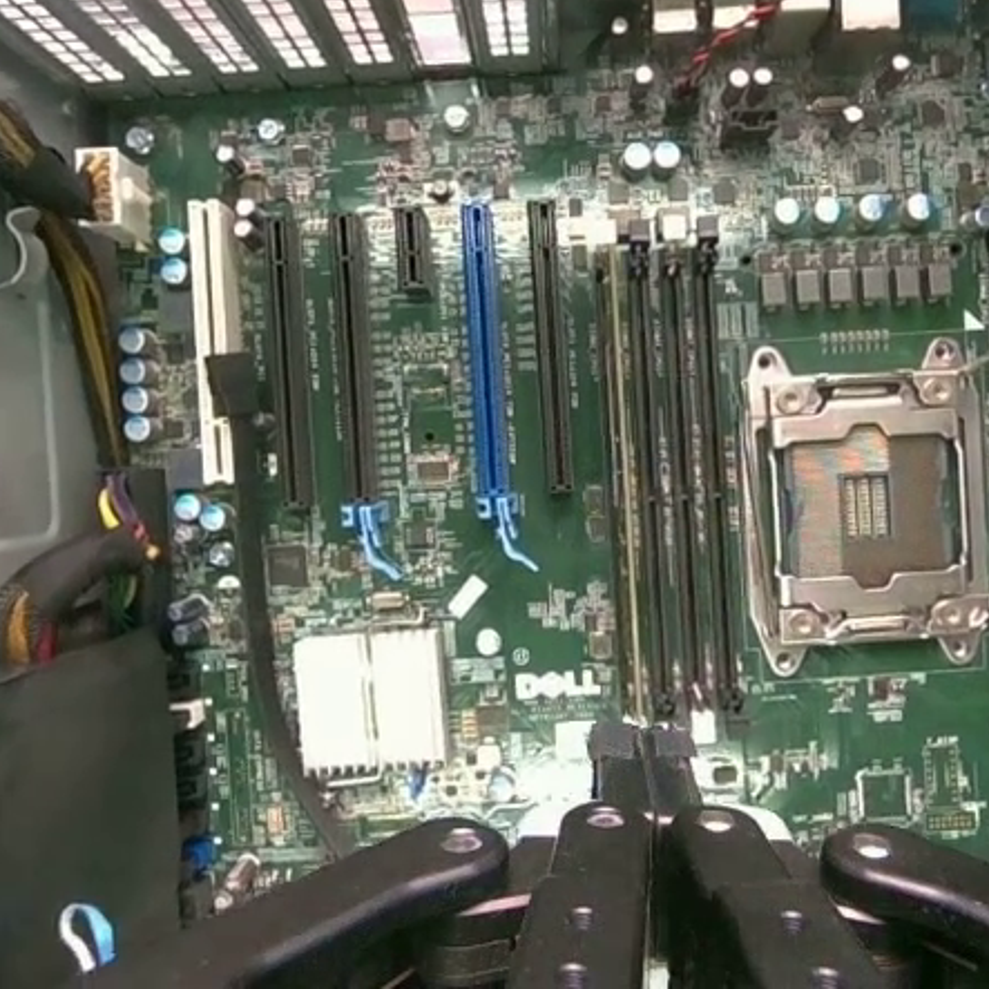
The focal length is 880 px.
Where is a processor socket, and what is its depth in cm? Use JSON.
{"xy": [865, 465], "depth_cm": 27.6}
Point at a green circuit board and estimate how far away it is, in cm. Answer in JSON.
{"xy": [898, 733], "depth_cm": 28.0}
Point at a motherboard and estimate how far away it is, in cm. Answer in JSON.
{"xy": [641, 440], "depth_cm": 27.7}
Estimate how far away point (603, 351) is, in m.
0.275
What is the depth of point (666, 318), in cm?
27.6
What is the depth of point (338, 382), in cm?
27.7
